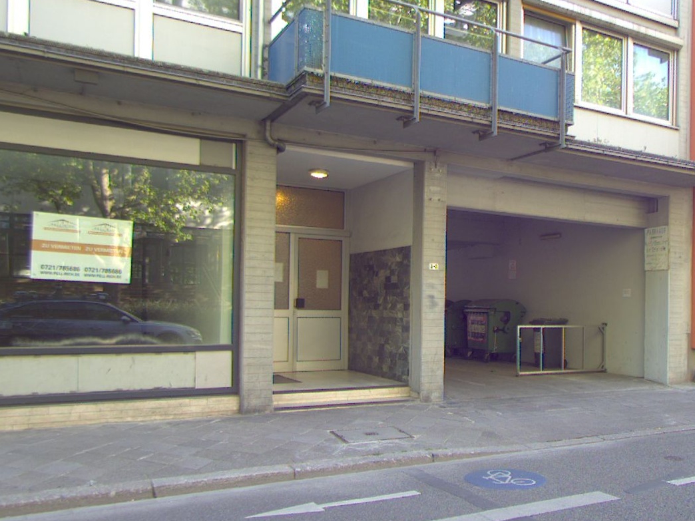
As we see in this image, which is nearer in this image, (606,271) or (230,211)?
(230,211)

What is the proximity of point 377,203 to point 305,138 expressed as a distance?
2.23 meters

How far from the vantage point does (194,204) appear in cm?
1024

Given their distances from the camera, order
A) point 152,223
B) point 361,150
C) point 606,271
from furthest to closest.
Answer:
point 152,223, point 606,271, point 361,150

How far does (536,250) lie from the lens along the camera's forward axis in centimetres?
1511

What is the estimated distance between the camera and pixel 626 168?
35.1 ft

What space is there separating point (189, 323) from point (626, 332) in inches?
324

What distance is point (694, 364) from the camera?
1155cm

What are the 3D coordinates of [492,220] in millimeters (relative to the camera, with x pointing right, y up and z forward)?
(3666, 970, 16267)

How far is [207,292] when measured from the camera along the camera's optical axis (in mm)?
9349

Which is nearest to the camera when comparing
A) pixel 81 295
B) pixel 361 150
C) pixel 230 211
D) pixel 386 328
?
pixel 230 211

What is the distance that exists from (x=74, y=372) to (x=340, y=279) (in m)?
4.99

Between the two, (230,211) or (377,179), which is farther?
(377,179)

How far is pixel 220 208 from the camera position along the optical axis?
8991 millimetres

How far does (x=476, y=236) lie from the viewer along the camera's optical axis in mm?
16065

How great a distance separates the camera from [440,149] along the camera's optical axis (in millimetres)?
9630

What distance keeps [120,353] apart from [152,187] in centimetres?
314

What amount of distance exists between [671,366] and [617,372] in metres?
0.99

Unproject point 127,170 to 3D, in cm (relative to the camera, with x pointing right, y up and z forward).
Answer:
(-276, 108, 878)

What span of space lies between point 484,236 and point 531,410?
8.07m

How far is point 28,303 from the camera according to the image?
20.1m

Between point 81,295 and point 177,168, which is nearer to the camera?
point 177,168

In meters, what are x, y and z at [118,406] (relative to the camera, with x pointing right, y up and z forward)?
(-2.61, -1.63, 7.80)
